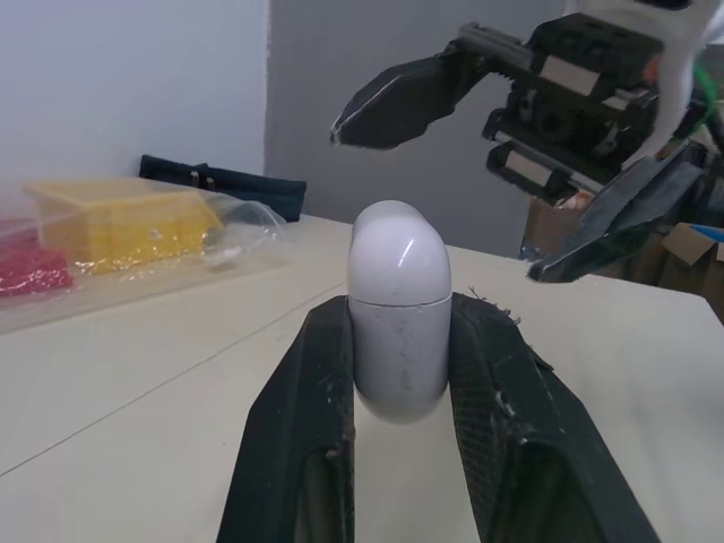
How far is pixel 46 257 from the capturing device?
0.413m

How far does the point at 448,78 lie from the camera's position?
0.171 metres

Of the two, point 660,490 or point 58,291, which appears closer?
point 660,490

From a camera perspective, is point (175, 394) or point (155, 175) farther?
point (155, 175)

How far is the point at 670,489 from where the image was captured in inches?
9.33

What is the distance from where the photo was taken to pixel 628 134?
148 mm

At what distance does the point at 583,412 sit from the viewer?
0.062 metres

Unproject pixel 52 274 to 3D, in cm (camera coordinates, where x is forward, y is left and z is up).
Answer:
(40.5, 29.3, -0.4)

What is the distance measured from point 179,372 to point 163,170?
0.478 meters

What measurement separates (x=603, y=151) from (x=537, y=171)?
23 millimetres

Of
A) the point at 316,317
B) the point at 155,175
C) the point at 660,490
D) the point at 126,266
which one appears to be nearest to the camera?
the point at 316,317

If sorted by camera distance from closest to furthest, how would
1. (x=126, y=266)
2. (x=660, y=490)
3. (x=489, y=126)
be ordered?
(x=489, y=126) < (x=660, y=490) < (x=126, y=266)

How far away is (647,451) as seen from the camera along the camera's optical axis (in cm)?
26.5

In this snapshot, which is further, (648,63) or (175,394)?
(175,394)

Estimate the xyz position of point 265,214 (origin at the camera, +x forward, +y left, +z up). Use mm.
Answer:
(581, 132, 74)

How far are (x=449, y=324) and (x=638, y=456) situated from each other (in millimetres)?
250

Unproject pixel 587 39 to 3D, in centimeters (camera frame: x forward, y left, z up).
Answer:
(14.6, -7.4, 7.8)

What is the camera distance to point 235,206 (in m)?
0.587

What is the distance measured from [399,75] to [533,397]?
12.3 cm

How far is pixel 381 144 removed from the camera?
6.25 inches

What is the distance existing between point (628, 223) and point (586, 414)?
8.1 cm

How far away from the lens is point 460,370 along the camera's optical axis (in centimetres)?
7.8

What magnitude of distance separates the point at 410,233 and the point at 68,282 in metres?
0.433
